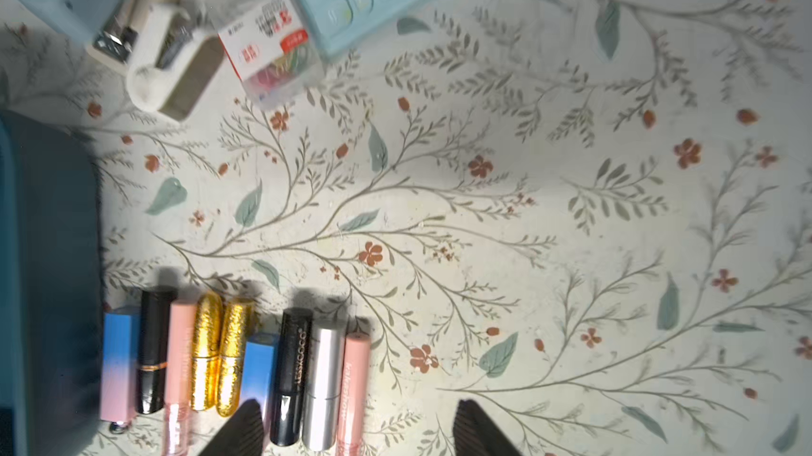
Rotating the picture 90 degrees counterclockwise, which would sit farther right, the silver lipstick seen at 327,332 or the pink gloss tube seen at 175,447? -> the pink gloss tube
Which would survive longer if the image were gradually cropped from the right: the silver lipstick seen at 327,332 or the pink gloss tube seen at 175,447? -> the pink gloss tube
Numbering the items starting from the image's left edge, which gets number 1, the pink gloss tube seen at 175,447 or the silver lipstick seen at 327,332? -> the pink gloss tube
